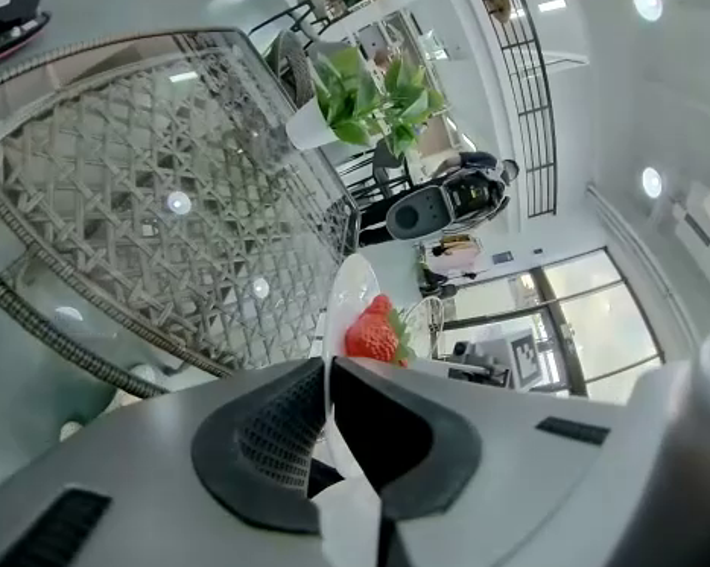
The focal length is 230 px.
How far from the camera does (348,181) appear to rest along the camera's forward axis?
2.24 metres

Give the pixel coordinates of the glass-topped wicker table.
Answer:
(110,186)

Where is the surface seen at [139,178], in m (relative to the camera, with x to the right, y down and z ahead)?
(-0.226, -0.104, 0.163)

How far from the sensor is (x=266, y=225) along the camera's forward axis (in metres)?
0.34

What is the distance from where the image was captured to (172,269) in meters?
0.20

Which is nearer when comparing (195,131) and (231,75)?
(195,131)

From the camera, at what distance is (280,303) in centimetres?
34.8

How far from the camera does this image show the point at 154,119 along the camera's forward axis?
0.556ft

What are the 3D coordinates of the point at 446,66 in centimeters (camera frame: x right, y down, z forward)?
(184.2, -389.0, 301.1)

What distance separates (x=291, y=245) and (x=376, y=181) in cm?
182.3

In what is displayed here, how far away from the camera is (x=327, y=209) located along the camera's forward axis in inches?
21.20

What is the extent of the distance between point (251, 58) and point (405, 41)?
180.54 inches

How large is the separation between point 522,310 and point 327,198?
5394mm

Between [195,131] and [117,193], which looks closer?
[117,193]

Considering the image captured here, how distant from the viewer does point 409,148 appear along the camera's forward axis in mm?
433

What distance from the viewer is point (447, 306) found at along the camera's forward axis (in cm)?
518.9

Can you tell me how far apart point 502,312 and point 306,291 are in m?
5.39

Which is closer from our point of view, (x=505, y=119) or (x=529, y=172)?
(x=505, y=119)
